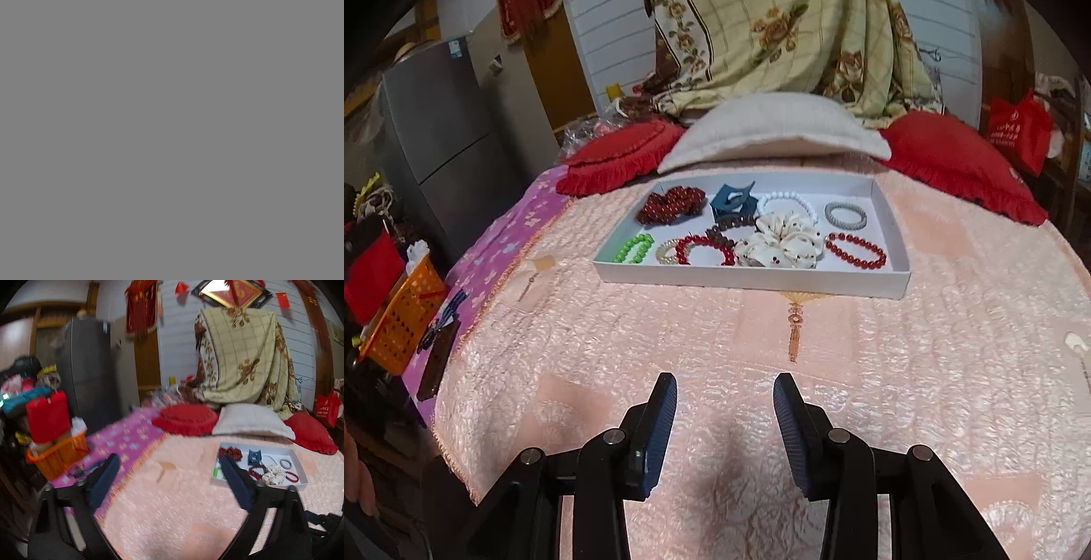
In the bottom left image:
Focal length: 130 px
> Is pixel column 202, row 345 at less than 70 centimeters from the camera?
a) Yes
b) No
b
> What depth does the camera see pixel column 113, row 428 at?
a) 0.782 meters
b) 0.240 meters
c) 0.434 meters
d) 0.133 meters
a
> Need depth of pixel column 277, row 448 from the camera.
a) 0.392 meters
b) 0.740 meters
a
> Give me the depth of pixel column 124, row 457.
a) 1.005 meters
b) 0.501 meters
b
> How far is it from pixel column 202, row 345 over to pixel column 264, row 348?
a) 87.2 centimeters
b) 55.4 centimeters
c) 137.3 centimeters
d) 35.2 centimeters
b
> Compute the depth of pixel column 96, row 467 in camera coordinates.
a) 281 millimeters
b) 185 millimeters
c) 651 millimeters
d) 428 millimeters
d
